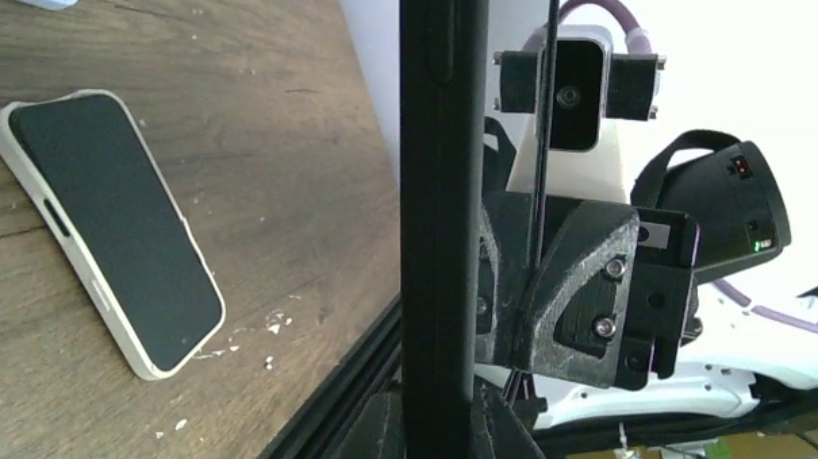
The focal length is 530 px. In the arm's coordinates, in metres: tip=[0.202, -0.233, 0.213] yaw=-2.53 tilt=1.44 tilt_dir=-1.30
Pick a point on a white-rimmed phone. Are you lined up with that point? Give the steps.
White-rimmed phone: pixel (77, 151)
Going straight down, the gripper lands: left of the image
Offset right in the image ~ -0.004 m
Offset up in the image ~ 0.170 m
Image right, in the arm's axes = (cos(yaw), sin(yaw)) = (cos(-2.53), sin(-2.53)) = (-0.819, -0.574)
Image up, in the arm's axes = (-sin(yaw), cos(yaw)) = (0.574, -0.819)
Move = offset right * image right + offset up * image up = -0.004 * (-0.819, -0.574) + 0.170 * (0.574, -0.819) = (0.101, -0.137) m
New position = tip + move = (0.202, -0.233) + (0.101, -0.137) = (0.303, -0.370) m
Distance to move = sqrt(0.101**2 + (-0.137)**2) = 0.170 m
Lined up (within 0.02 m)? 0.170 >= 0.02, so no
